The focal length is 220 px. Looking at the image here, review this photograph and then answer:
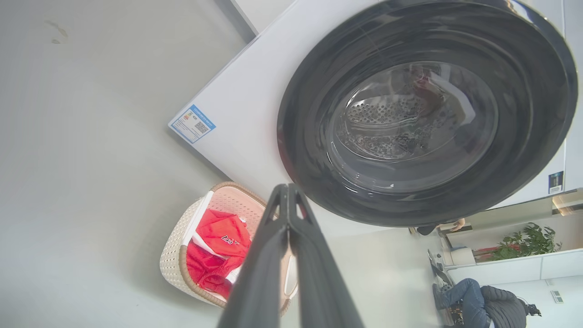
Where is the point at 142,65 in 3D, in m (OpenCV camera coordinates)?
(-0.382, -0.280, 0.553)

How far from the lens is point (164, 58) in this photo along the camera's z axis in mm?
614

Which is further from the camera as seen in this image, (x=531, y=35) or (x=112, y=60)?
(x=112, y=60)

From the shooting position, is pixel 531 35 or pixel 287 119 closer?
pixel 531 35

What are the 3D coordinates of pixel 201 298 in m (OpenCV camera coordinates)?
(-0.154, 0.209, 0.375)

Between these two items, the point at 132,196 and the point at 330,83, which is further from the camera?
the point at 132,196

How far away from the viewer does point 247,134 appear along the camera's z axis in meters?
0.497

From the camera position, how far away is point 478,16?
24.9cm

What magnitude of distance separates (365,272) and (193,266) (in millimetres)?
1014

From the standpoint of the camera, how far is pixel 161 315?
0.426 meters

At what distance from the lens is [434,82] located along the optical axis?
0.355m

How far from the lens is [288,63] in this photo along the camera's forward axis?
1.198 ft

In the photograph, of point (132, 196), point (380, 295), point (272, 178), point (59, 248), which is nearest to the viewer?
point (59, 248)

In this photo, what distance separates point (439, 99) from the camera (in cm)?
37.6

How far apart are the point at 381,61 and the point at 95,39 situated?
616 mm

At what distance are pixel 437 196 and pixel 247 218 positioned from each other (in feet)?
1.465

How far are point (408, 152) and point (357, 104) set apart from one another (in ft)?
0.503

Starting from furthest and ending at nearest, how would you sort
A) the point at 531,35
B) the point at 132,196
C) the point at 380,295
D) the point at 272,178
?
the point at 380,295
the point at 272,178
the point at 132,196
the point at 531,35

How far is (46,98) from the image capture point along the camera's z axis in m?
0.380

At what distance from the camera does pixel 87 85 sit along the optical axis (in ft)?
1.447

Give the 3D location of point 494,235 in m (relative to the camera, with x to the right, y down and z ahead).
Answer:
(3.992, 1.181, 4.244)

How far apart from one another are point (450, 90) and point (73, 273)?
2.251ft

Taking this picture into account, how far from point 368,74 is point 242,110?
247mm
